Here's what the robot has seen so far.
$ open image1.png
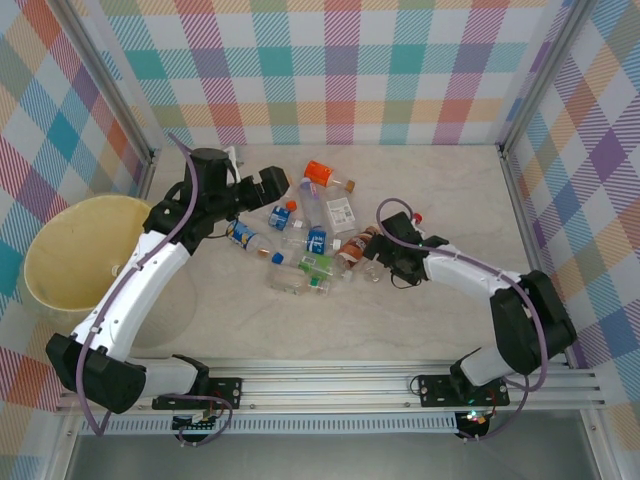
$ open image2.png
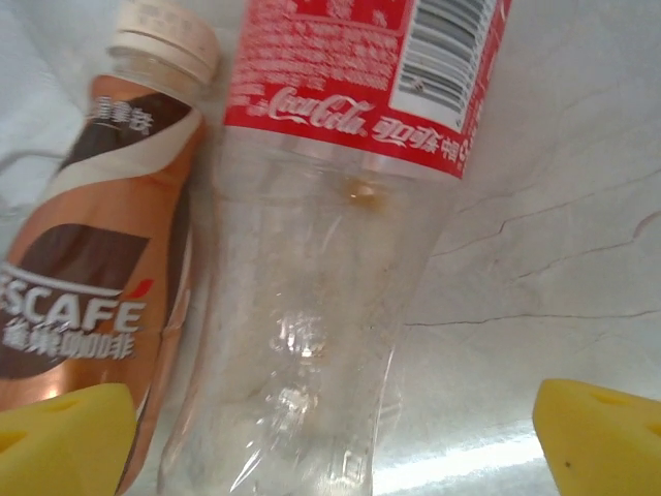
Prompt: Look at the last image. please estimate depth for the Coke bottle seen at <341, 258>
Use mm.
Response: Approximately 143 mm

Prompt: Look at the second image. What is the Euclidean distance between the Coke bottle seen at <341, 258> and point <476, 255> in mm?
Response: Approximately 45 mm

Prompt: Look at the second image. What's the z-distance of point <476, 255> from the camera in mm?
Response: Approximately 128 mm

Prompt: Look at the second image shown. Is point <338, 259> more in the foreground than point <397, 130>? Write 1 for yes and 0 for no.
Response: 0

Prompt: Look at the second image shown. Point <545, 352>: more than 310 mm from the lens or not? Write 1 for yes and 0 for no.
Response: 0

